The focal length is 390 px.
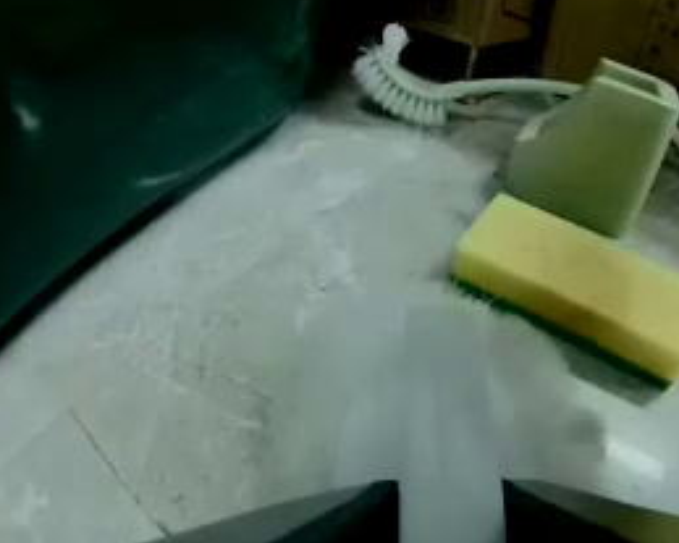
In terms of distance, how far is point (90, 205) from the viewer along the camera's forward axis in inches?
9.10

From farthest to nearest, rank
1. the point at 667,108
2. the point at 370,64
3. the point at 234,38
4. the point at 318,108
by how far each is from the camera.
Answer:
1. the point at 318,108
2. the point at 370,64
3. the point at 234,38
4. the point at 667,108

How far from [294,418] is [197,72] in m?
0.226

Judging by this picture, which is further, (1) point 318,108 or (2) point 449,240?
(1) point 318,108

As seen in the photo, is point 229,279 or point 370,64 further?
point 370,64

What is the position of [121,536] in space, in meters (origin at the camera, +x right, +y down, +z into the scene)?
(-0.096, 0.107, 0.143)

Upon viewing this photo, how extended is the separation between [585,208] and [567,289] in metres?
0.113

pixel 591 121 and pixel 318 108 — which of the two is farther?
pixel 318 108

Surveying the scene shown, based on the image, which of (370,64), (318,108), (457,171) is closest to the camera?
(457,171)

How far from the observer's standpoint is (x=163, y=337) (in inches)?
8.51

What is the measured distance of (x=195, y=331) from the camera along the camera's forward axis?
218 millimetres

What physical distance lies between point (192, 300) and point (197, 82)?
0.145 metres

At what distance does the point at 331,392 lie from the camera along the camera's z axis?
18.7 centimetres

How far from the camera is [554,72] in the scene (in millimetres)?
490

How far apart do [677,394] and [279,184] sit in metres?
0.310

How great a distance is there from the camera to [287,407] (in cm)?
18.3

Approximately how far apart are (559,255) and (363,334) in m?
0.121

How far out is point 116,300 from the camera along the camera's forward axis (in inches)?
9.33

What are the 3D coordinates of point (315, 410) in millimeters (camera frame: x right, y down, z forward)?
(-12, 64, 181)

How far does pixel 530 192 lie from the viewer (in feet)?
0.937

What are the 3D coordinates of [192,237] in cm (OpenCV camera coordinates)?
(-10.1, -2.3, 27.5)

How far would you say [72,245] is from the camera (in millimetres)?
229

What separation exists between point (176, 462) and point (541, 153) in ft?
0.984
